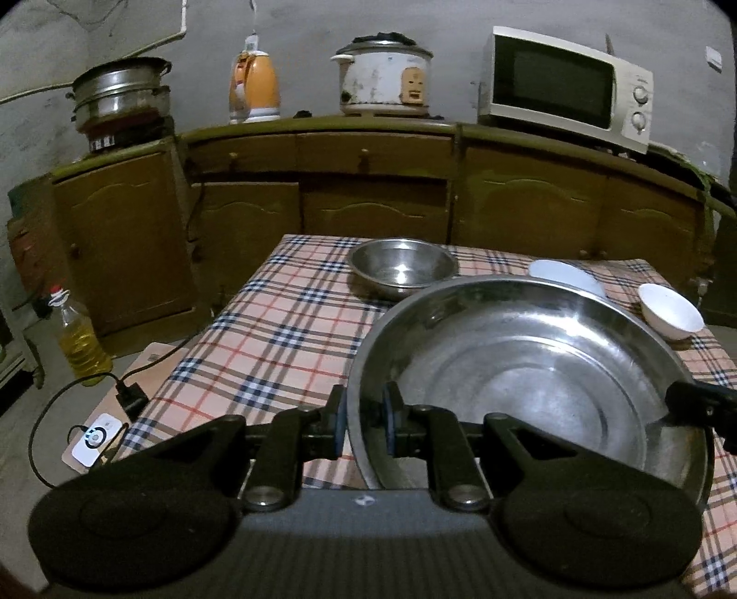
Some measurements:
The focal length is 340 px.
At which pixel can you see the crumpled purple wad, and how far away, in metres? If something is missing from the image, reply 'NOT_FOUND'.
NOT_FOUND
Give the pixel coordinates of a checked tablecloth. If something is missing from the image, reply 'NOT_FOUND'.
(x=277, y=332)
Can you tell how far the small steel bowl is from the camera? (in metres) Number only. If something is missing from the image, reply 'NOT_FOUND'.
0.551
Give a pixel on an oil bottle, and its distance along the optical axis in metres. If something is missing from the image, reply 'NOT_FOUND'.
(x=81, y=339), 0.809 m
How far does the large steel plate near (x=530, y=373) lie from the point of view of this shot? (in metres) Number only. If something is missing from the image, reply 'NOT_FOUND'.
0.200
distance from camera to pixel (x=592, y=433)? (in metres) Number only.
0.164
